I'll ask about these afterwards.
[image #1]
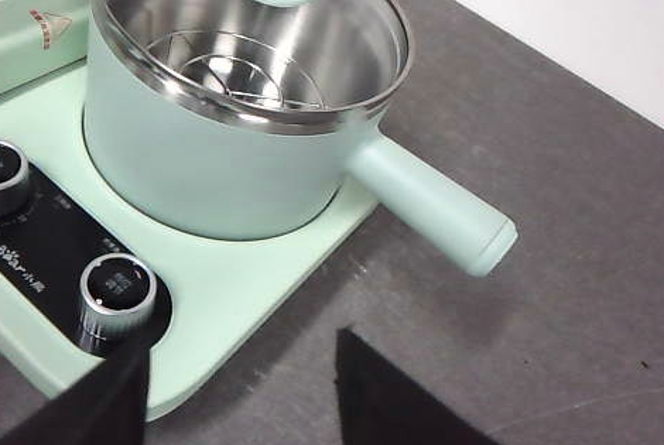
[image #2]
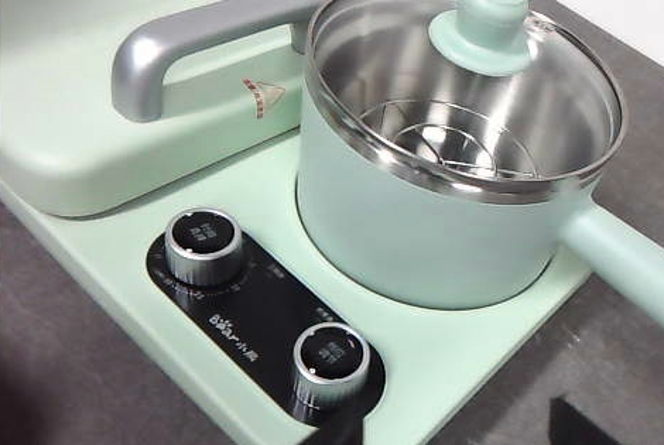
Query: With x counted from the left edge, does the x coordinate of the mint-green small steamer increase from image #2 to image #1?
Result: no
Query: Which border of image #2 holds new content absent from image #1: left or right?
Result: left
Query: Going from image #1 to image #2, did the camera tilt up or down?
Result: up
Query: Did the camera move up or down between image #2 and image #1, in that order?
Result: down
